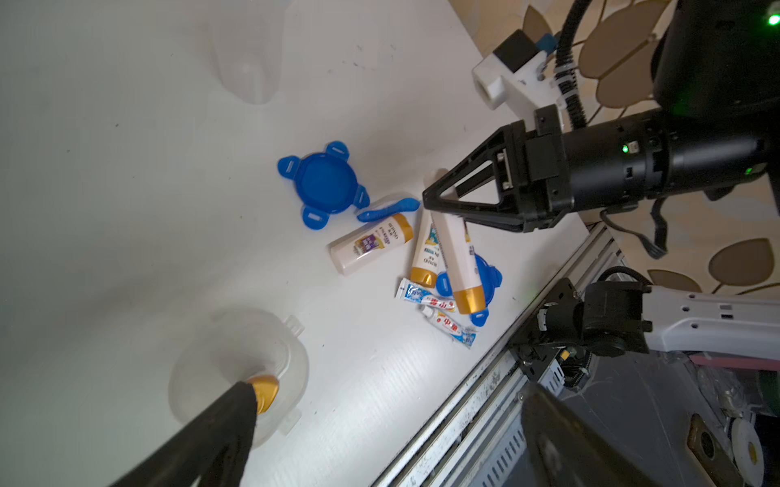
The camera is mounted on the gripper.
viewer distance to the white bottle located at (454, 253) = 25.1 centimeters.
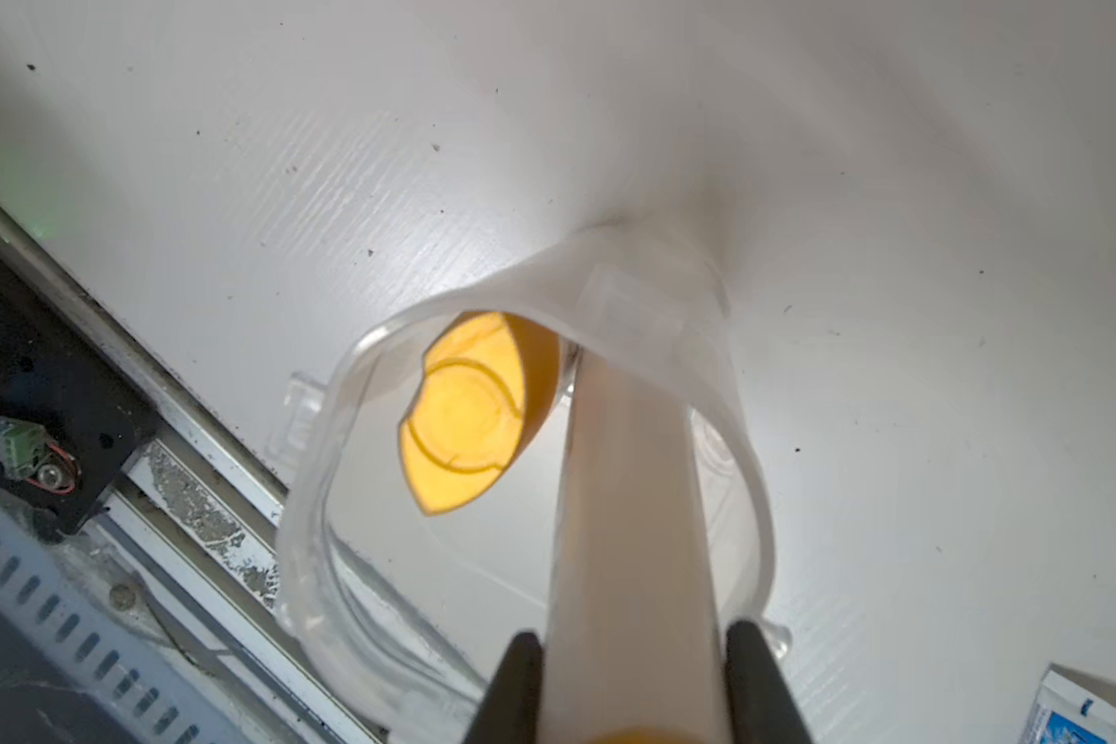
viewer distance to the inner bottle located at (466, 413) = 12.9 centimeters.
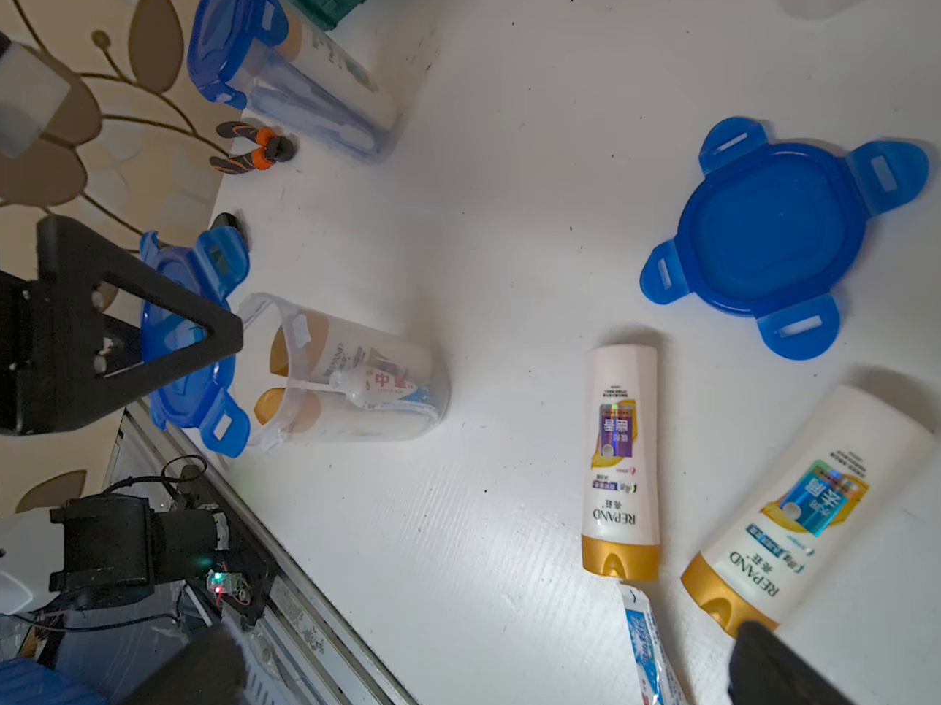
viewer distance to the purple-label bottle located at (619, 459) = 26.3 centimeters.
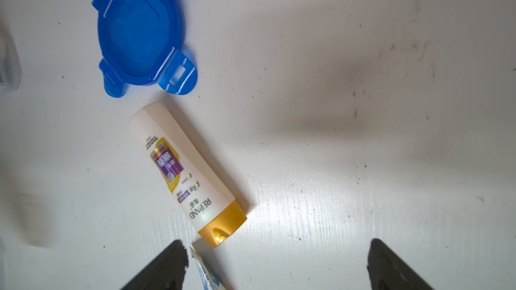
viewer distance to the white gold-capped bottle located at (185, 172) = 16.3 centimeters.
